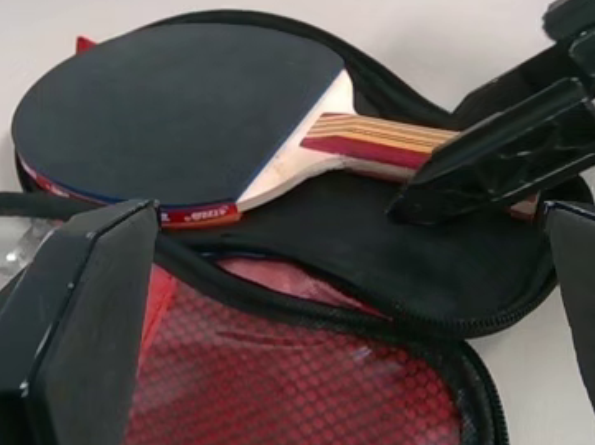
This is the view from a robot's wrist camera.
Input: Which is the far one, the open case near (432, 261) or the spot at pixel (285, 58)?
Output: The spot at pixel (285, 58), I'd say.
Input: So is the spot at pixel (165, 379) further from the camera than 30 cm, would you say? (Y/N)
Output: N
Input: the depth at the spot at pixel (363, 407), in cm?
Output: 19.6 cm, roughly.
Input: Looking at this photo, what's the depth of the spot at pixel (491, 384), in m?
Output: About 0.196 m.
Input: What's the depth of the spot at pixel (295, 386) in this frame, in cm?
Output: 20.2 cm, roughly.
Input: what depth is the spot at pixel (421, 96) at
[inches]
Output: It's roughly 12.2 in from the lens.
